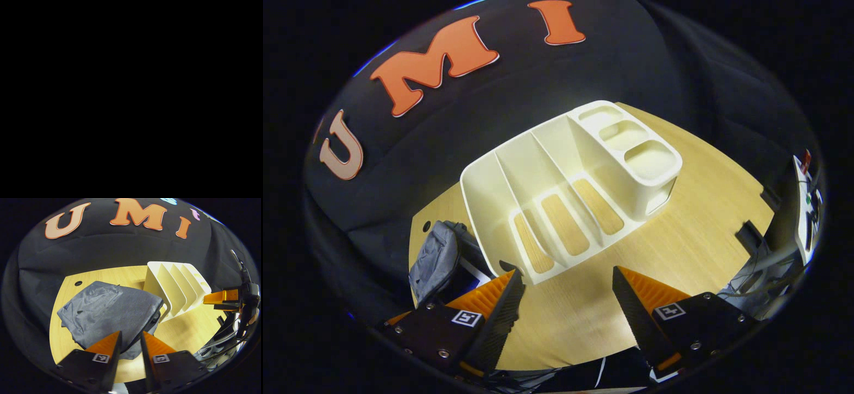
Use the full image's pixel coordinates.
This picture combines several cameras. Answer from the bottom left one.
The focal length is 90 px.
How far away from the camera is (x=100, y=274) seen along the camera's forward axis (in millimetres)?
615

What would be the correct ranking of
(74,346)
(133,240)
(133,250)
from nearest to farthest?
(74,346)
(133,240)
(133,250)

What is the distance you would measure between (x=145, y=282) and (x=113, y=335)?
38.3 centimetres

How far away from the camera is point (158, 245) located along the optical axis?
58.4 centimetres

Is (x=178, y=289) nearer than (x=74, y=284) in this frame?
Yes

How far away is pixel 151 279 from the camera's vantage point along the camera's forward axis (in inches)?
15.11

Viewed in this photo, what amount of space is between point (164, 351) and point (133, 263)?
725 millimetres

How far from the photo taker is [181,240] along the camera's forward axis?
0.56m

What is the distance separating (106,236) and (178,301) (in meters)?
0.60

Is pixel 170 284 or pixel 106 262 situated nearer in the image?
pixel 170 284

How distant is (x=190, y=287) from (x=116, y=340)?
419 mm

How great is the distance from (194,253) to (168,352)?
3.925 ft

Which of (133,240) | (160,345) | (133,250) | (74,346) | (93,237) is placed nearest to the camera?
(160,345)

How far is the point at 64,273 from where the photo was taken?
1.741 ft

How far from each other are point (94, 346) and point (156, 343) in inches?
3.20

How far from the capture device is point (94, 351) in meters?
0.07

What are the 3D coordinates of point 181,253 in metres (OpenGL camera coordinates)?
(0.546, 0.519, -0.710)

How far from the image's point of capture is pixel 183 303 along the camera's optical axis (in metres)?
0.33

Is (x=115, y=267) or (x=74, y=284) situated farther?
(x=115, y=267)

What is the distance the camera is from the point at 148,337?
11.6cm

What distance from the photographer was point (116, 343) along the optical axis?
0.325 ft

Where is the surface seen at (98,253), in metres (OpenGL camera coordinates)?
(-0.223, 0.343, -0.512)

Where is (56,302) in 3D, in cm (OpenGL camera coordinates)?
(-48.0, -4.3, -41.2)
